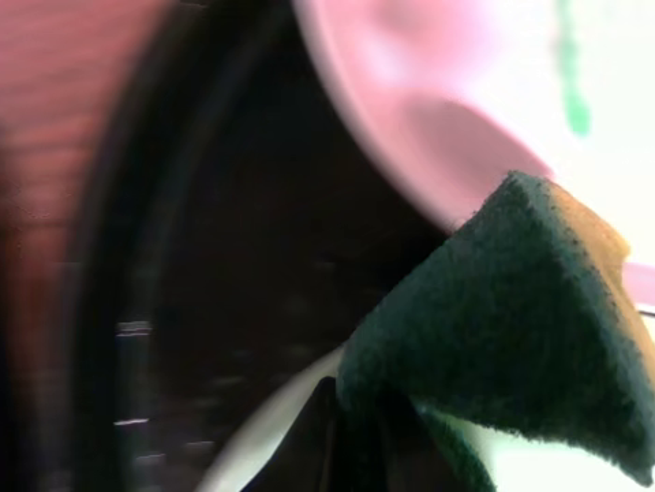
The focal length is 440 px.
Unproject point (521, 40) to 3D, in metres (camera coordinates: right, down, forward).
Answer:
(0.051, -0.054, 0.112)

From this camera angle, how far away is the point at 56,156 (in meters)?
0.15

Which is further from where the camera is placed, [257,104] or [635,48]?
[257,104]

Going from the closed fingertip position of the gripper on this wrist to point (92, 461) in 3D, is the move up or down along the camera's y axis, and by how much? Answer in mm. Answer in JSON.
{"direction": "down", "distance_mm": 31}

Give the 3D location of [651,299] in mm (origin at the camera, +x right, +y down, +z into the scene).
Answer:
(78, 13, 101)

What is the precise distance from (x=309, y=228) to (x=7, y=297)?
103mm

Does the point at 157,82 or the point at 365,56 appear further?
the point at 157,82

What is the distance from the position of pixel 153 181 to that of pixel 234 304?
0.151 feet

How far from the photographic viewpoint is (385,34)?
0.378 ft

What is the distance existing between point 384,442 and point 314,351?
0.199 feet

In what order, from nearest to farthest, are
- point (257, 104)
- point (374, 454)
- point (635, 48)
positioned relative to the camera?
point (374, 454) → point (635, 48) → point (257, 104)

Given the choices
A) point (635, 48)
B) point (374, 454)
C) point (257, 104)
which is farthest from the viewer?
point (257, 104)

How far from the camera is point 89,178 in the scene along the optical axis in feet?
0.48

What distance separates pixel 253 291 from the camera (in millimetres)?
133

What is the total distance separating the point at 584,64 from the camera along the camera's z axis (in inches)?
4.33

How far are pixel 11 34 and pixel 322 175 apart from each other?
0.12 m

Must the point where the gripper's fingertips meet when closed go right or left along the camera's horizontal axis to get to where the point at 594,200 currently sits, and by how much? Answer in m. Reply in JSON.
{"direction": "right", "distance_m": 0.063}

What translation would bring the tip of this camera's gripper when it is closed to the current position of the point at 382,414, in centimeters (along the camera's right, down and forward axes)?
(0.4, -0.5, -1.9)

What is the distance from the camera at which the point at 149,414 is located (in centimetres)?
13.7

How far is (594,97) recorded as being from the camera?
0.11 meters

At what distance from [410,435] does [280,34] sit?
118 mm

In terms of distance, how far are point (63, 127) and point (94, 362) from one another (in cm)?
7.6

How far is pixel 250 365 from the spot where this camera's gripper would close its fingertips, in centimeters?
4.6

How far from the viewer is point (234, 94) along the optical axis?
137 mm

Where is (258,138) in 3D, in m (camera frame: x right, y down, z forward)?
(-0.020, -0.032, 0.134)

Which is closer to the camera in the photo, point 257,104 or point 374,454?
point 374,454

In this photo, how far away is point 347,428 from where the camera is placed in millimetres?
78
